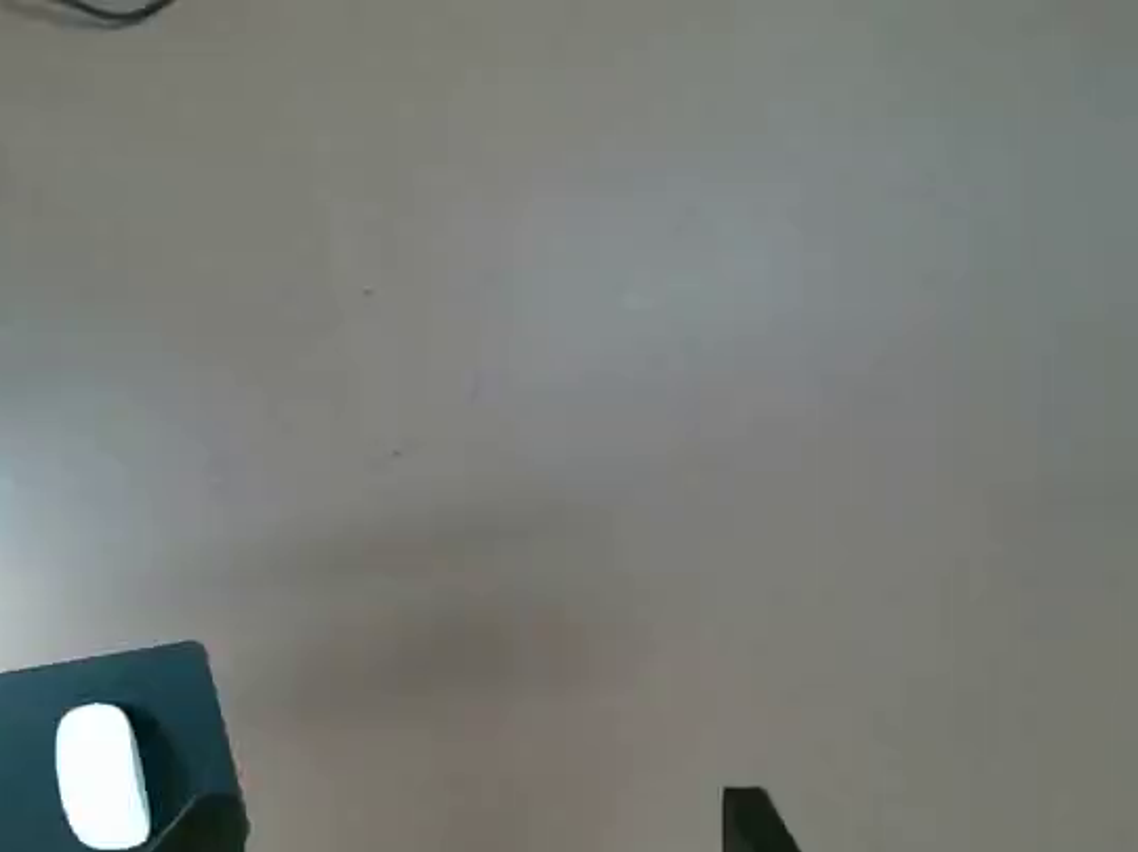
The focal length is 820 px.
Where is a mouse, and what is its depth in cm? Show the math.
Position in the image: (97, 775)
Opposite edges: (87, 704), (113, 851)
Size in the image = √((113 - 87)² + (851 - 704)²) = 149 px
Real size ≈ 11.2 cm
Depth = focal length · real size / size in the image = 820 · 11.2 / 149 = 61.6 cm
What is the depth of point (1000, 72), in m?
0.53
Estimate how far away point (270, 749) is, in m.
0.61
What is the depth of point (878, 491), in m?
0.58
